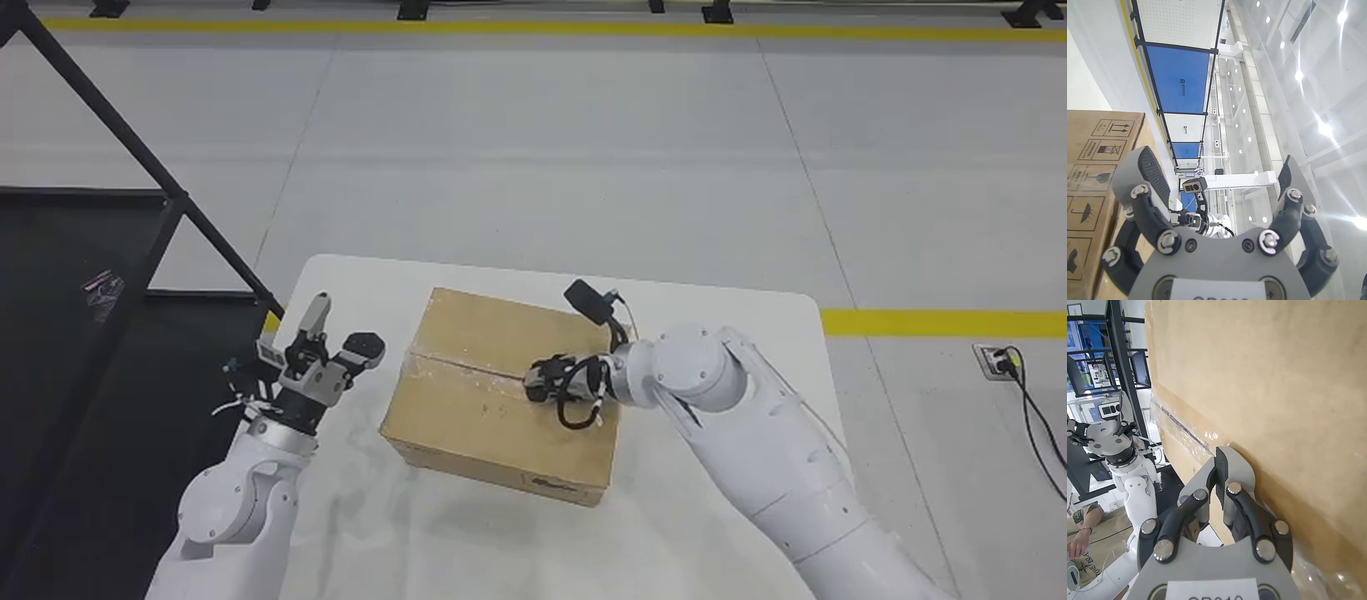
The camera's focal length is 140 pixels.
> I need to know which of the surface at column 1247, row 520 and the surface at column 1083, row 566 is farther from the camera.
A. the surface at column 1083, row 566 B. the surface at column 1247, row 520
A
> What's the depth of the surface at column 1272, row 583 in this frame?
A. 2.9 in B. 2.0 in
B
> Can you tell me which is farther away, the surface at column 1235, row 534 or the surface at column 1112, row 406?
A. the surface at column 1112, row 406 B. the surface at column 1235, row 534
A
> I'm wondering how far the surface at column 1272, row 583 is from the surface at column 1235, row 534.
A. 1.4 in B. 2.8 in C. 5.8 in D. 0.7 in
A
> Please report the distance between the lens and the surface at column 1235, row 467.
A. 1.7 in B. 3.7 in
B
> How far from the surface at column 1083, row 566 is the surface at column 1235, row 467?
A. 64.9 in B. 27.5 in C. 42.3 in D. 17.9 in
C
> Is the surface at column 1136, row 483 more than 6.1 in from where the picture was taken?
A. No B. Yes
B
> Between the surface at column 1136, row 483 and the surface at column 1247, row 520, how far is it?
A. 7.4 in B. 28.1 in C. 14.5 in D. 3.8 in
C
